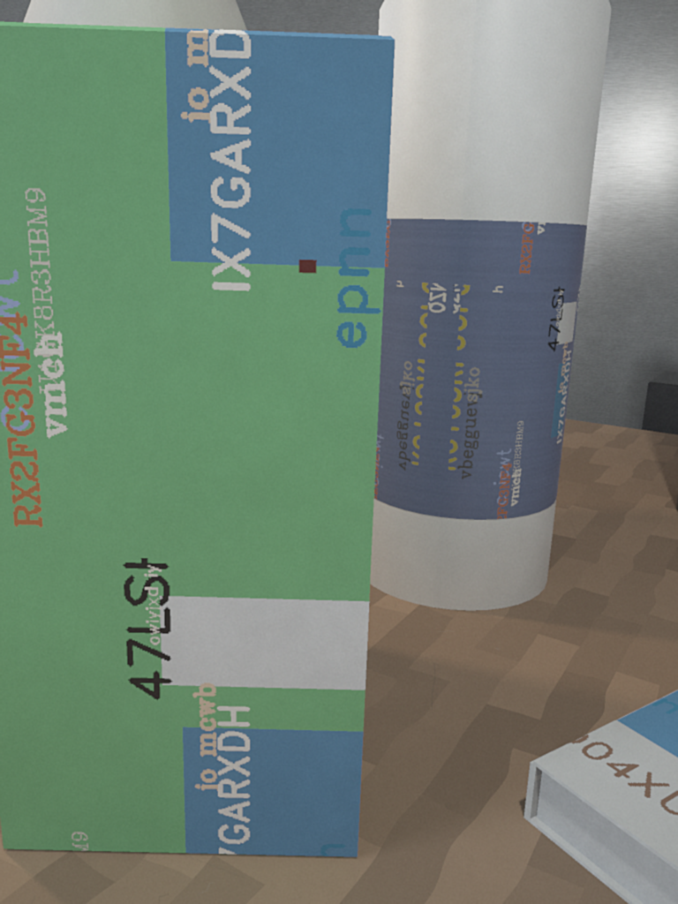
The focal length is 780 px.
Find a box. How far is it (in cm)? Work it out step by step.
Location: (188, 433)
Endpoints: (174, 852), (197, 29)
Span in the image = √((197 - 174)² + (852 - 29)²) = 823 px
Real span ≈ 18.3 cm
Depth = focal length · real span / span in the image = 780 · 18.3 / 823 = 17.3 cm
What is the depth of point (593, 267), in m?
2.428
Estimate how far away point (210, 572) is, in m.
0.171
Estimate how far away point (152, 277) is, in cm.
15.4
